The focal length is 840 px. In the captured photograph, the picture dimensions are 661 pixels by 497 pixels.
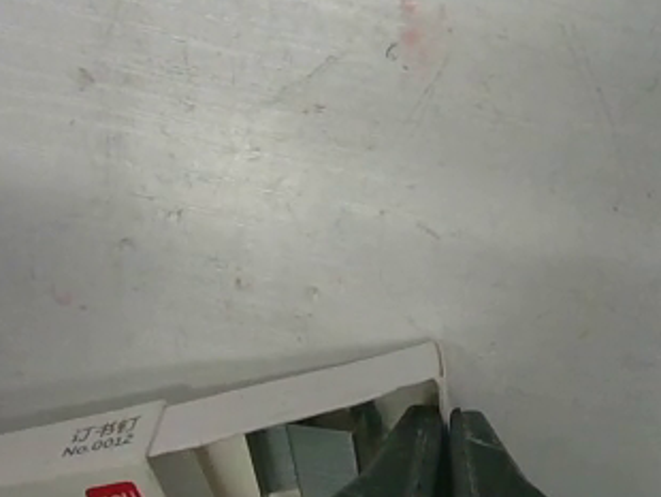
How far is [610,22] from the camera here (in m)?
0.123

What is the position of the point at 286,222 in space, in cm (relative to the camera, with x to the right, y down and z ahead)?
(-0.7, -0.4, 14.3)

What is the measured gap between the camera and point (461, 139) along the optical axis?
133mm

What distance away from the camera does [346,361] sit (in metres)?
0.149

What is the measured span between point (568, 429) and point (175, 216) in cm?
7.8

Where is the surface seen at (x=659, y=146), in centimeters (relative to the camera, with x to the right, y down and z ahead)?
(5.1, -1.6, 12.7)

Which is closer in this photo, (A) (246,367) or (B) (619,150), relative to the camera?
(B) (619,150)

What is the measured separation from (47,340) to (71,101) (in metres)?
0.044

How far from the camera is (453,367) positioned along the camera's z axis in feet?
0.479

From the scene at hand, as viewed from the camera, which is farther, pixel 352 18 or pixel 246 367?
pixel 246 367

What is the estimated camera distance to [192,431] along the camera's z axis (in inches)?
5.63

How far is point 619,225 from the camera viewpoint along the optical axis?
13.2 cm

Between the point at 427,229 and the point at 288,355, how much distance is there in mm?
34

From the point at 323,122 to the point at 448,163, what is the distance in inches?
0.82

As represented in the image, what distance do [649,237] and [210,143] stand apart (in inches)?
2.86

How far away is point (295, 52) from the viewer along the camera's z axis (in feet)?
0.439

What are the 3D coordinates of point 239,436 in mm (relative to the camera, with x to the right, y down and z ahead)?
(-15, 32, 147)

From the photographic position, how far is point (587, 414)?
5.67 inches

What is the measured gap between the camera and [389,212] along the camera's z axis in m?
0.139

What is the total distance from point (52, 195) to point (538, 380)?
88mm
